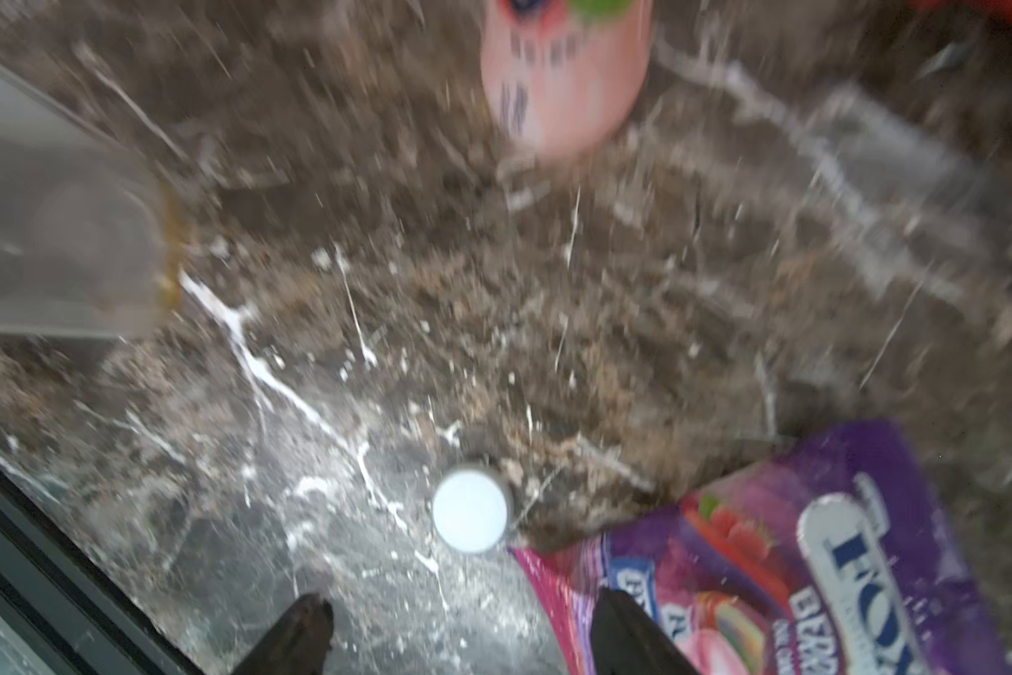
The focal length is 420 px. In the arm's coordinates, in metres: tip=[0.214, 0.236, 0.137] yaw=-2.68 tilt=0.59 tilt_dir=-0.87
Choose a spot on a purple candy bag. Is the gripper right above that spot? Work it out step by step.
Purple candy bag: pixel (800, 575)
Where the gripper would land: (501, 515)
Error right in the image ≈ 0.113 m
Error up in the image ≈ -0.011 m
Image right, in the arm's axes = (cos(yaw), sin(yaw)) = (cos(-2.68), sin(-2.68)) = (-0.895, -0.445)
Image up, in the arm's axes = (-sin(yaw), cos(yaw)) = (0.445, -0.895)
Move = error right * image right + error up * image up = 0.113 * (-0.895, -0.445) + (-0.011) * (0.445, -0.895) = (-0.106, -0.040) m
Target = tip + move = (0.214, 0.236) + (-0.106, -0.040) = (0.108, 0.196) m
Length of the move = sqrt((-0.106)^2 + (-0.040)^2) = 0.113 m
Lined up (within 0.02 m)? 0.113 >= 0.02, so no
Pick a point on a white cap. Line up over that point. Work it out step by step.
White cap: pixel (471, 502)
Where the gripper would land: (501, 515)
Error right in the image ≈ -0.014 m
Error up in the image ≈ 0.005 m
Image right, in the arm's axes = (cos(yaw), sin(yaw)) = (cos(-2.68), sin(-2.68)) = (-0.895, -0.445)
Image up, in the arm's axes = (-sin(yaw), cos(yaw)) = (0.445, -0.895)
Move = error right * image right + error up * image up = -0.014 * (-0.895, -0.445) + 0.005 * (0.445, -0.895) = (0.015, 0.002) m
Target = tip + move = (0.214, 0.236) + (0.015, 0.002) = (0.229, 0.238) m
Length of the move = sqrt(0.015^2 + 0.002^2) = 0.015 m
Already lined up (within 0.02 m)? 0.015 < 0.02, so yes
